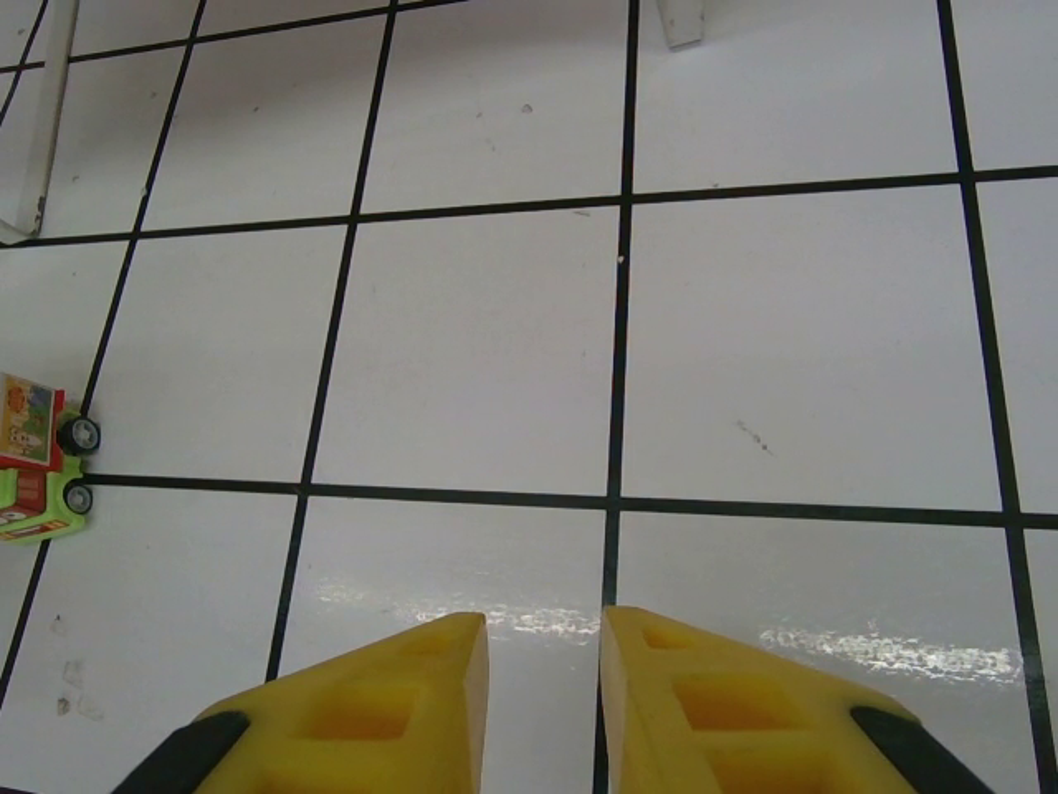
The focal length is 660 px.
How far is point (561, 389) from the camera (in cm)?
20.1
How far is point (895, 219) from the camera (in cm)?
19.2
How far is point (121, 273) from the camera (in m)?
0.261
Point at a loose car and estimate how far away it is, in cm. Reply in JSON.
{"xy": [37, 462], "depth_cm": 21.2}
